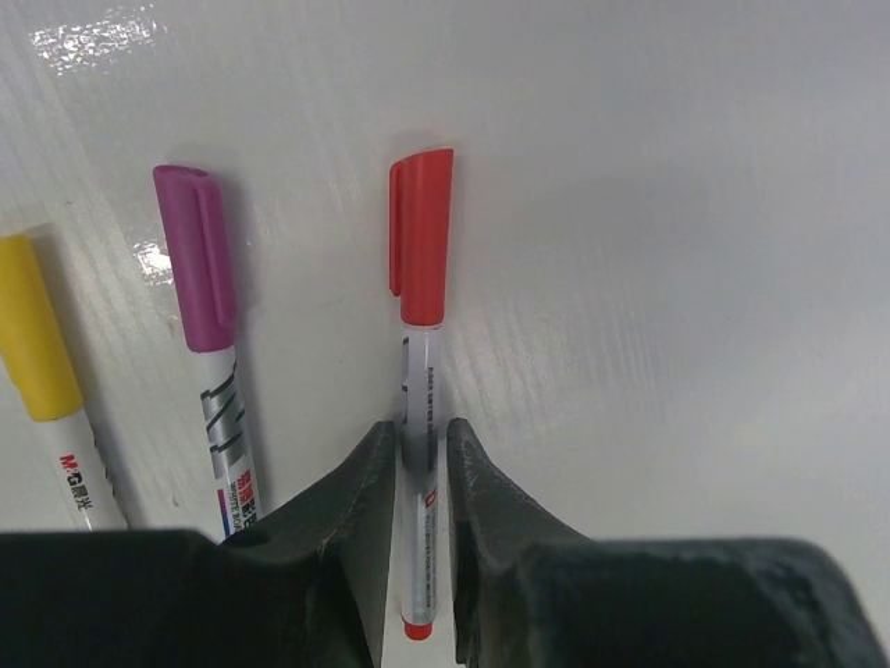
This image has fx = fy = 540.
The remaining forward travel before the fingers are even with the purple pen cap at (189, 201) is 2 cm.
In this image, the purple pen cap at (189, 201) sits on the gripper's left.
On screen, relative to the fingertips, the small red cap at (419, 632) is lower.
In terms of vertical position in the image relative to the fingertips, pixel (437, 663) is further down.
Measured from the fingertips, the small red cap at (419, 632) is 7 cm away.
